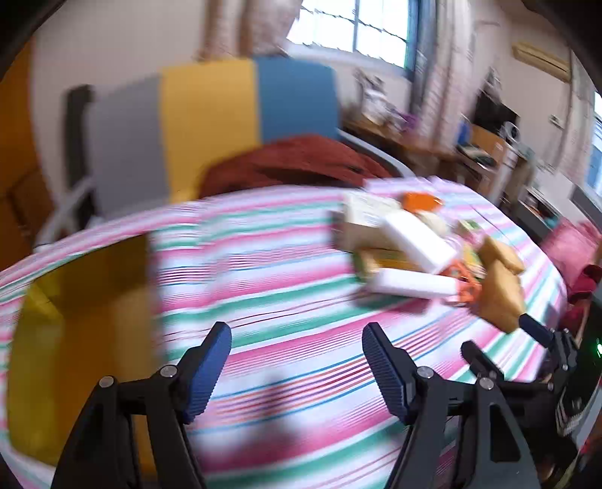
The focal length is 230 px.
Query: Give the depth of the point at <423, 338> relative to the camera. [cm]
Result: 22.8 cm
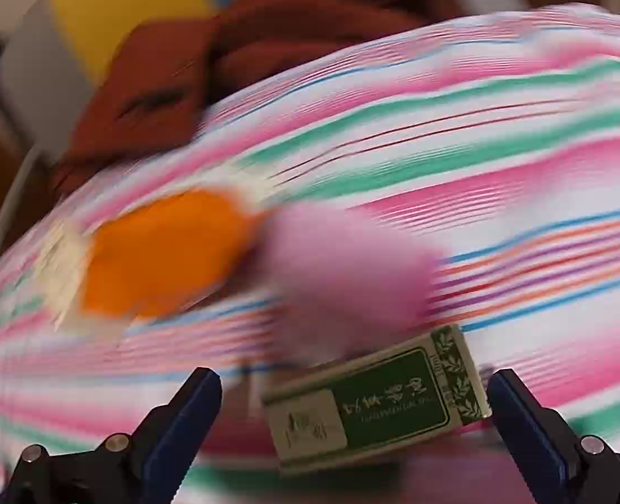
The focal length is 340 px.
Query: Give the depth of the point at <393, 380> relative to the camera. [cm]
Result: 9.7 cm
